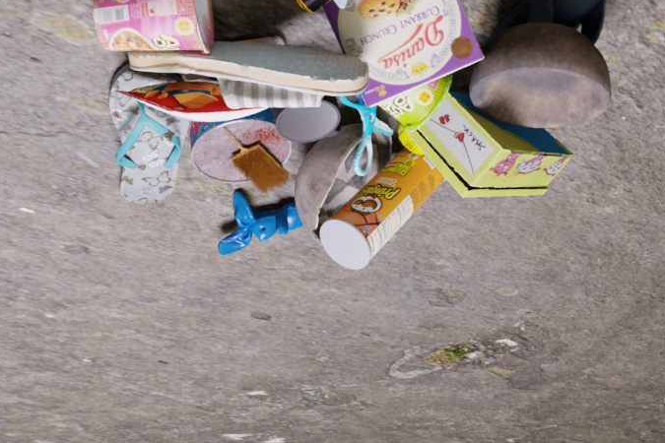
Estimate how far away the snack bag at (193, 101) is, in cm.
102.5
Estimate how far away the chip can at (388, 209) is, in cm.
120.6
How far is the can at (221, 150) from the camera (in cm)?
117.2
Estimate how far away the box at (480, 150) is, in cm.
117.0
